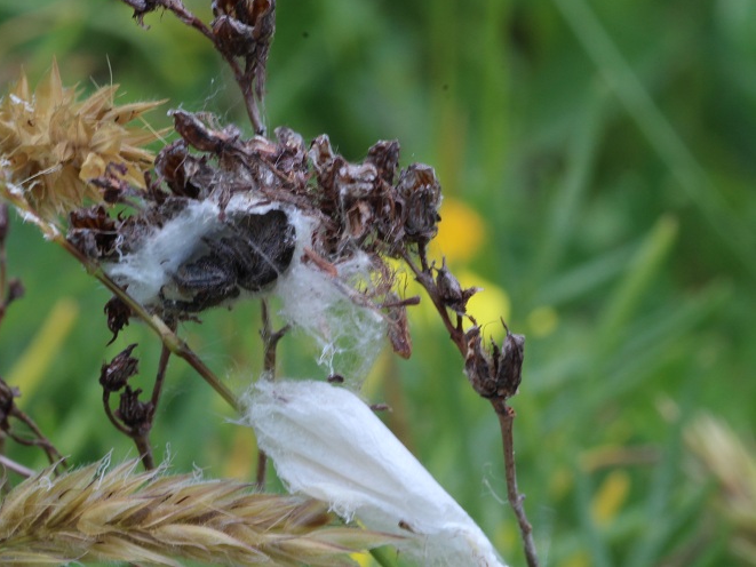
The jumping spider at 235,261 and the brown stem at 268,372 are 0.8 cm apart.
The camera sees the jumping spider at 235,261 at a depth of 10.9 cm.
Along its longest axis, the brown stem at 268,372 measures 1.2 cm.
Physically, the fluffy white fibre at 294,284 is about 1.6 cm in length.
